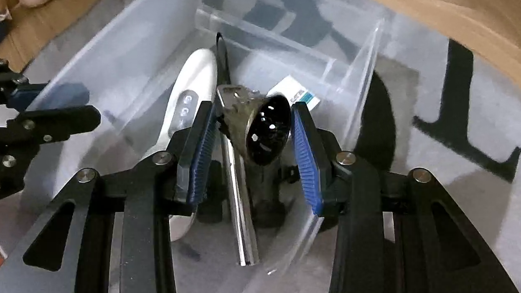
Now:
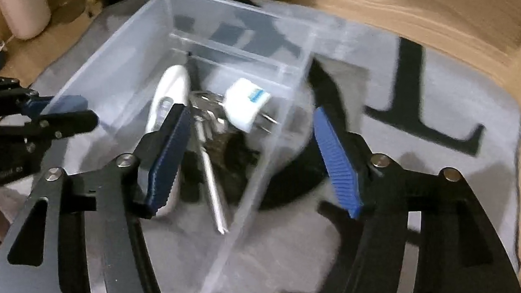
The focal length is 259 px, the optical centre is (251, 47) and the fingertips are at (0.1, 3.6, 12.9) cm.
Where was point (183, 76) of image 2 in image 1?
[210, 64]
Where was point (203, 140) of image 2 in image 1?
[231, 148]
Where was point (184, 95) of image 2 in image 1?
[211, 89]
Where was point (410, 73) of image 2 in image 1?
[459, 82]
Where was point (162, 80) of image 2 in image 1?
[185, 67]
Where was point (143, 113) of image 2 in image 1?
[159, 104]
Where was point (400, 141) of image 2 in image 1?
[445, 160]
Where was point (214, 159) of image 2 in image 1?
[244, 174]
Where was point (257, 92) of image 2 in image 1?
[302, 94]
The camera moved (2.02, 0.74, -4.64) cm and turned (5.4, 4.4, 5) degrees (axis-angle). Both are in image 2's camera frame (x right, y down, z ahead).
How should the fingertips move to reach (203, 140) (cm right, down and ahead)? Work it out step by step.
Match in image 1: (231, 148)
Lens distortion: small
With the camera's turn undone = (231, 148) rotated by (-5.4, -4.4, -5) degrees = (220, 181)
Parallax in y = 181 − 140 = 41 px
Pixels from centre = 181 − 47 = 134 px
Depth = (focal length × move down − pixels from centre × move ahead) ÷ parallax = (259 × 0.74 − 134 × (-4.64)) ÷ 41 = (191.66 − (-621.76)) ÷ 41 = 813.42 ÷ 41 = 19.8 cm
Right of the camera ≈ -3.9 cm
Down from the camera ≈ 7.5 cm
Offset = (right, down, depth) − fingertips = (-3.9, 7.5, 19.8) − (0.1, 3.6, 12.9) = (-4.0, 3.9, 6.9) cm
Is that point where the fingertips would close? no
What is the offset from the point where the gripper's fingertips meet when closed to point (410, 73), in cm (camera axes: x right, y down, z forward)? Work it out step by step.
Match in image 1: (459, 82)
Lens distortion: too large to triangulate
Depth by eye ≈ 27.8 cm
Right of the camera ≈ 19.8 cm
Down from the camera ≈ 3.2 cm
Offset = (right, down, depth) − fingertips = (19.8, 3.2, 27.8) − (0.1, 3.6, 12.9) = (19.7, -0.4, 14.9) cm
Is that point where the fingertips would close? no
